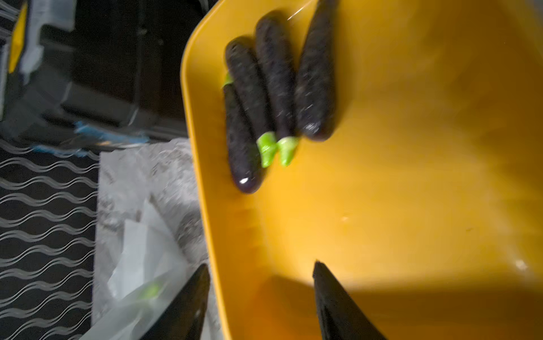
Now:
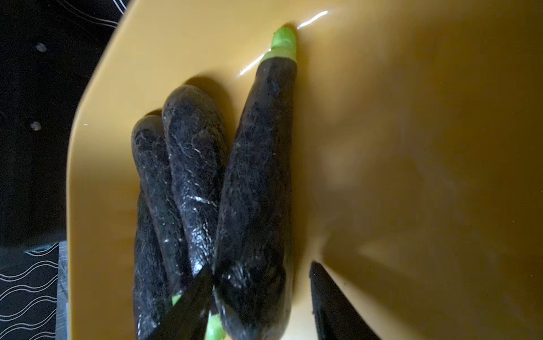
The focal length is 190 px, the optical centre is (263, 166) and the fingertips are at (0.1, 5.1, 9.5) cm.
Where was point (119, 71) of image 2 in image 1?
[234, 2]
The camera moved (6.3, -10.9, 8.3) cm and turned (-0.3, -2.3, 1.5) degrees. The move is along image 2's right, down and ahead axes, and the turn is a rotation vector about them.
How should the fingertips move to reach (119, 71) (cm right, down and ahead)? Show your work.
Same point in image 1: (234, 2)
Lens distortion: small
With the camera's turn undone = (234, 2) rotated by (0.3, 2.3, -1.5) degrees = (237, 2)
Shift in x = 237 - 119 = 118 px
Pixels from centre = 237 - 263 = -26 px
Depth = (focal length * move right - pixels from centre * move ahead) / shift = (190 * 6.3 - (-26) * 8.3) / 118 = (1197 - (-215.8)) / 118 = 1412.8 / 118 = 12.0 cm
Right of the camera ≈ -9.1 cm
Down from the camera ≈ -5.6 cm
Offset = (right, down, depth) - fingertips = (-9.1, -5.6, 12.0) - (0.1, 5.1, 9.5) = (-9.2, -10.7, 2.5) cm
Between the fingers? no
